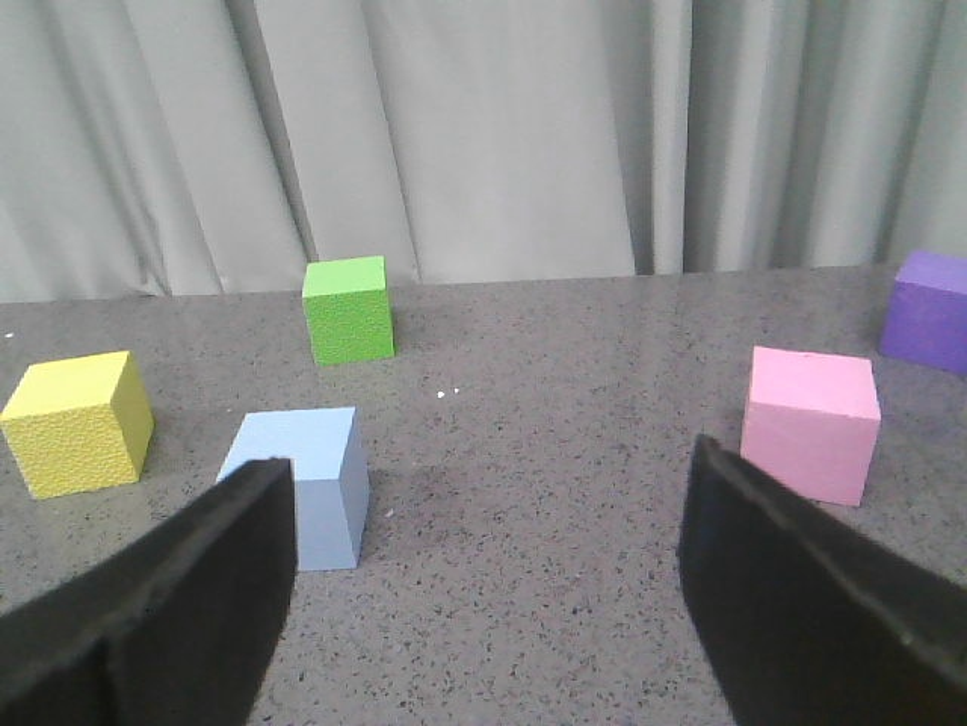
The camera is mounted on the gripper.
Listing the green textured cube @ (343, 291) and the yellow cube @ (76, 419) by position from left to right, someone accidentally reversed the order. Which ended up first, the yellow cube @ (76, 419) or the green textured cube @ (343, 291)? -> The green textured cube.
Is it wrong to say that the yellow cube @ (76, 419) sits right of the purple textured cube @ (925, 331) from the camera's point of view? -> Yes.
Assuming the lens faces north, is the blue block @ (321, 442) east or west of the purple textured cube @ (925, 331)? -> West.
